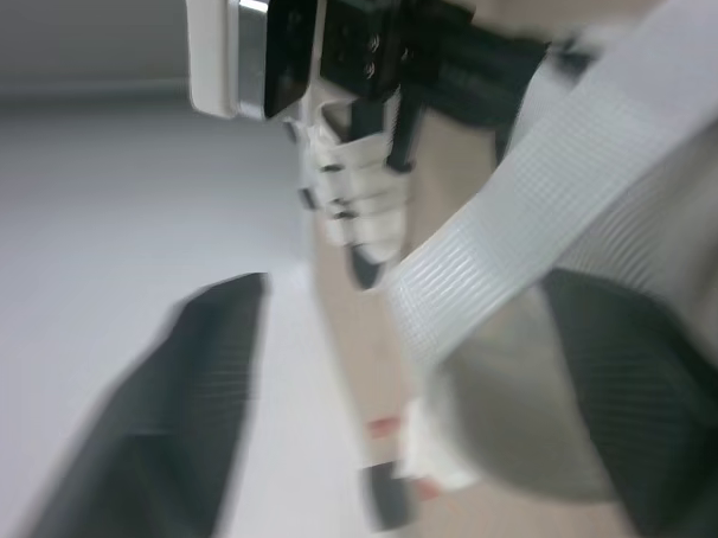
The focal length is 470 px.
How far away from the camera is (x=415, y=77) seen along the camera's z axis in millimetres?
178

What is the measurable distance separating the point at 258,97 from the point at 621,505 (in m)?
0.131

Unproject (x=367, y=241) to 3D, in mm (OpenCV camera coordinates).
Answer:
(8, -23, 390)

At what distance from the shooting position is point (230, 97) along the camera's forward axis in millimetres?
140

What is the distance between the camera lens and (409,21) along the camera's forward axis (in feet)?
0.548

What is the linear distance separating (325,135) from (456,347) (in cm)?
27.4

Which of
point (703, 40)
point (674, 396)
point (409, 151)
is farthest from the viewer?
point (409, 151)

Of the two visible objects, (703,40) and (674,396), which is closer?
(674,396)

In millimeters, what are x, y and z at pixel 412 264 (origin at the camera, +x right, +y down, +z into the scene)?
(14, -1, 120)

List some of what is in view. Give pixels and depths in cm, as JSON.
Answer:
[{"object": "loose strap", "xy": [517, 222], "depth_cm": 10.2}]

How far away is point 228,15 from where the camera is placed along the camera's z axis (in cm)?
12.8

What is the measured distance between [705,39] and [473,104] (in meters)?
0.087

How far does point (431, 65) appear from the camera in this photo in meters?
0.172

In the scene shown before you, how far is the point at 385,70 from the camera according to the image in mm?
167

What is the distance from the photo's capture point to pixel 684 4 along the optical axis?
0.294 feet

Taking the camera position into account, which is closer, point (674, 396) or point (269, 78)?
point (674, 396)

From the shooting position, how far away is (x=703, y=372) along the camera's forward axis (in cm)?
6.3

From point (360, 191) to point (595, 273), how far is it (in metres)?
0.278
